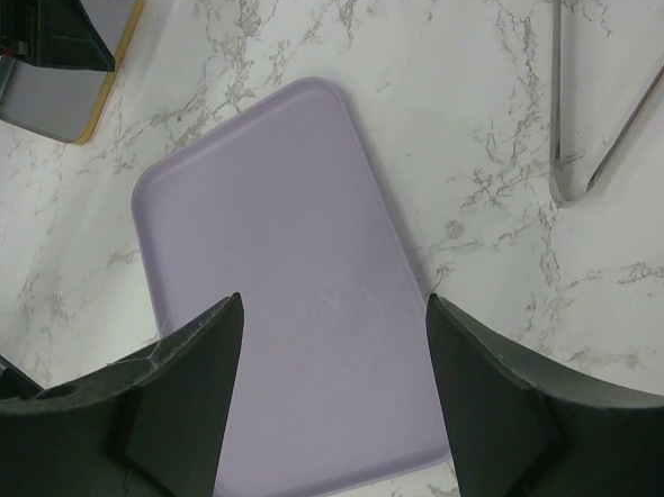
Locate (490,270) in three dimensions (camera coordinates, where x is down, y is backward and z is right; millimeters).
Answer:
(15, -298, 108)

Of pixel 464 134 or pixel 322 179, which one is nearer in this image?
pixel 464 134

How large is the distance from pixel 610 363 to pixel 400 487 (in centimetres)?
15.8

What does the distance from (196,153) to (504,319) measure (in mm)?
297

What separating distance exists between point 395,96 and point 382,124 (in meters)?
0.03

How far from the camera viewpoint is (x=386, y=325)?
31.6cm

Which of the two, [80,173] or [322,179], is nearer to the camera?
[322,179]

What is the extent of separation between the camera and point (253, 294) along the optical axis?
14.20 inches

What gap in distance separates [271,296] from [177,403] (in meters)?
0.26

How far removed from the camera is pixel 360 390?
0.32m

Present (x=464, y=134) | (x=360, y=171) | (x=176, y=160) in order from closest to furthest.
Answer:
(x=464, y=134) < (x=360, y=171) < (x=176, y=160)

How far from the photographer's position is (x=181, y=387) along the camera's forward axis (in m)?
0.09

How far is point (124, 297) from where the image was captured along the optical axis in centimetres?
41.5

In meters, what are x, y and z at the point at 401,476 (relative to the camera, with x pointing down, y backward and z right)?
(0.156, -0.298, 0.047)

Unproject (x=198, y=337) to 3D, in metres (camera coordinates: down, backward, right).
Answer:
(0.022, -0.106, -0.032)

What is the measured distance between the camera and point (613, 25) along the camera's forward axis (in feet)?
0.96

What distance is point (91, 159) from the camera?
0.46m

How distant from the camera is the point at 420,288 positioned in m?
0.31

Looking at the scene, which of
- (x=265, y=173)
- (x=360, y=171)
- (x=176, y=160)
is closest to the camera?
(x=360, y=171)

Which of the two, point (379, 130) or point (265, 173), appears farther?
point (265, 173)

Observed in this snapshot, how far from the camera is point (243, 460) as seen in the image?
0.34 meters

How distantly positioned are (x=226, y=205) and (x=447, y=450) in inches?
10.13

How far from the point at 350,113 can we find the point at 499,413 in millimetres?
307
